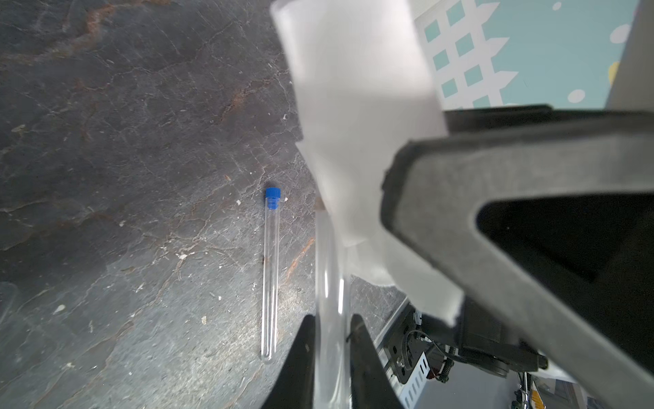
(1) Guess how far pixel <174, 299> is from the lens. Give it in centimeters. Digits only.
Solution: 18.6
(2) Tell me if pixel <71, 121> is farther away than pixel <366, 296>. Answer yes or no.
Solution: no
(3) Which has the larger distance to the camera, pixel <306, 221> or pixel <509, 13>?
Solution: pixel <509, 13>
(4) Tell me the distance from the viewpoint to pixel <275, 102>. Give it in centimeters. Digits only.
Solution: 27.2
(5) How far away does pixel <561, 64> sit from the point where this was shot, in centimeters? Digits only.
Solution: 38.7
